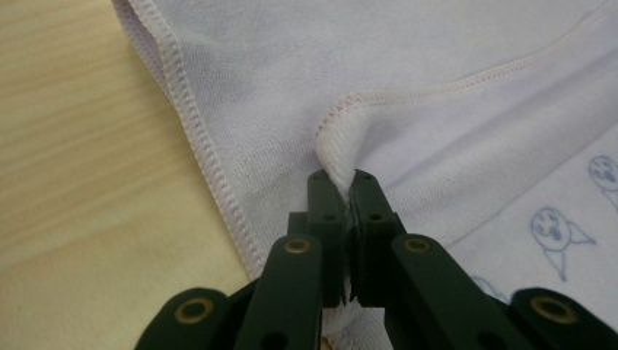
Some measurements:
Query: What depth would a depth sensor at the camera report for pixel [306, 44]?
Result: ~14.3 cm
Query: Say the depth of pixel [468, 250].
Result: ~12.0 cm
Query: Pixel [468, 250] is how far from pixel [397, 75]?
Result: ~8.7 cm
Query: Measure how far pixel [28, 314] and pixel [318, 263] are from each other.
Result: ~8.6 cm
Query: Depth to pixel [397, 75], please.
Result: ~15.5 cm
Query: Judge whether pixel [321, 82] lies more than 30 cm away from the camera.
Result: no
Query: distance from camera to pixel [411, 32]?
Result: ~17.2 cm
